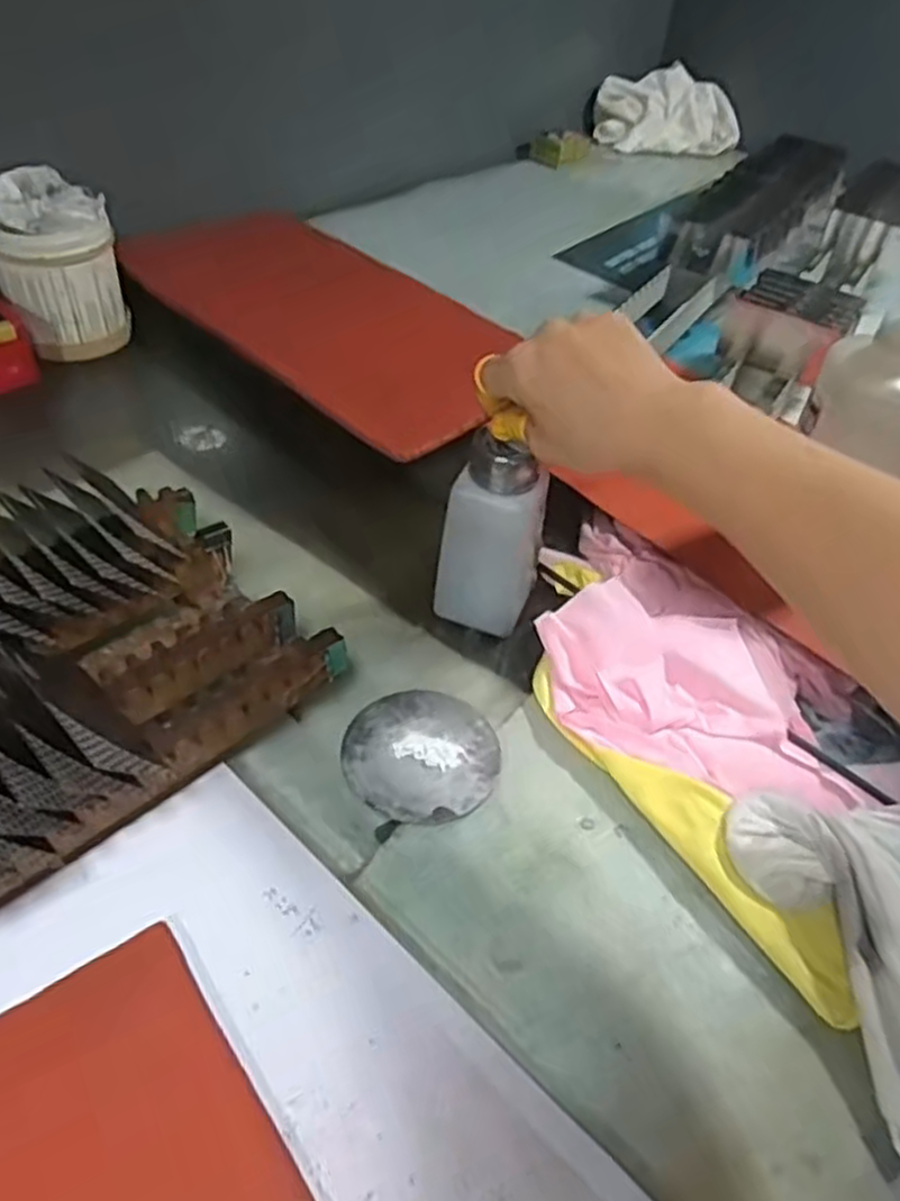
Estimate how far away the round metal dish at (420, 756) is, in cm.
45.8
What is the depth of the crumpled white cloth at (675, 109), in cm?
114.5
